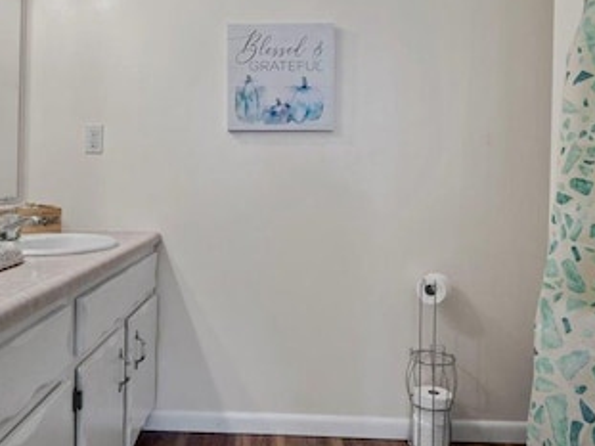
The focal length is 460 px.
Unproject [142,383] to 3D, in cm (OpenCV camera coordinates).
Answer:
(-57, 57, 164)

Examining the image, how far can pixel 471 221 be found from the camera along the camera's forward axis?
193cm

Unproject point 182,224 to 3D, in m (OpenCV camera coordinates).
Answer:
(-0.49, 0.00, 1.84)

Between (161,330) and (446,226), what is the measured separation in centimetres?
123

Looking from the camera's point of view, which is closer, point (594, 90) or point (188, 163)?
point (594, 90)

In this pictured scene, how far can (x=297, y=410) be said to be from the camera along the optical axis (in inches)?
76.0

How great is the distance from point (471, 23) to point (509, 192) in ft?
2.24

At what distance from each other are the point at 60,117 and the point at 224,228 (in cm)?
82

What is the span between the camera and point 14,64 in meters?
1.64

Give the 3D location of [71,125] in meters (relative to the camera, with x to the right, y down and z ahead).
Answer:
(-0.94, -0.41, 1.77)

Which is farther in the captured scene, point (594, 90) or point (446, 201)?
point (446, 201)

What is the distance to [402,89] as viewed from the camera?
186cm

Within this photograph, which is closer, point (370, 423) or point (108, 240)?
point (108, 240)

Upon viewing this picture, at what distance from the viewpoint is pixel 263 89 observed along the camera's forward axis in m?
1.79

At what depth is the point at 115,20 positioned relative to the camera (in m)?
1.73

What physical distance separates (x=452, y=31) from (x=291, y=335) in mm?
1373

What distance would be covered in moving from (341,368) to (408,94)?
3.71ft

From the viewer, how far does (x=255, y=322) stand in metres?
1.89

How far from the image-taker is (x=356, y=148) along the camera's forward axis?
6.12ft

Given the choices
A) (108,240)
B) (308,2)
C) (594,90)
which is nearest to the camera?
(594,90)

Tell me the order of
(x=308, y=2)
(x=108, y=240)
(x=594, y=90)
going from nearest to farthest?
(x=594, y=90), (x=108, y=240), (x=308, y=2)

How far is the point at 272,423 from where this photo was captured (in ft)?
6.28

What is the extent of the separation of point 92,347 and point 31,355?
33cm
